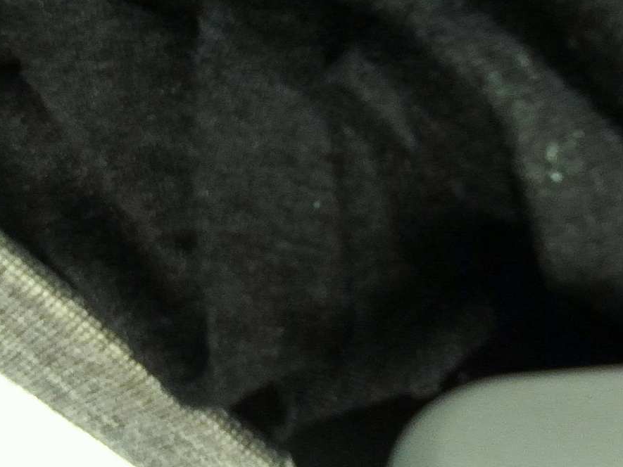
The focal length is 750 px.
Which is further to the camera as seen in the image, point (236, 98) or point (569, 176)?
point (236, 98)

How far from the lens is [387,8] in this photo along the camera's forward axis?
3.97 inches

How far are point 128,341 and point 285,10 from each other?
0.060m

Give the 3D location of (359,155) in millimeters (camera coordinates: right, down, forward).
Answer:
(7, -11, 110)

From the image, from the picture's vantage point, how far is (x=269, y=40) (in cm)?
11.5

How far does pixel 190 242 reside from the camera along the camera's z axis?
125 millimetres

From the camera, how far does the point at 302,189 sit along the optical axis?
11.3 centimetres

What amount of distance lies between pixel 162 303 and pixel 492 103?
0.065 meters

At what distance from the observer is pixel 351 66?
0.356 ft

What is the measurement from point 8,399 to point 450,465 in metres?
0.206

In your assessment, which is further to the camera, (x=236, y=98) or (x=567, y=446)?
(x=236, y=98)

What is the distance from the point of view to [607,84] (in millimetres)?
91

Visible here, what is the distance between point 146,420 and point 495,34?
0.098 m

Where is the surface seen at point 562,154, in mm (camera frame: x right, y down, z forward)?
(29, -9, 91)

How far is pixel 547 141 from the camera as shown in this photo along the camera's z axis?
91 mm

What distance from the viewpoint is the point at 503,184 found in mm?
100

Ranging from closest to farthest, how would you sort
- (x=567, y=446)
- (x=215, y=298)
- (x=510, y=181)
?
(x=567, y=446) → (x=510, y=181) → (x=215, y=298)

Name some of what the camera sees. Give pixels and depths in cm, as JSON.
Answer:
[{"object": "sweatshirt", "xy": [273, 152], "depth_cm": 11.3}]
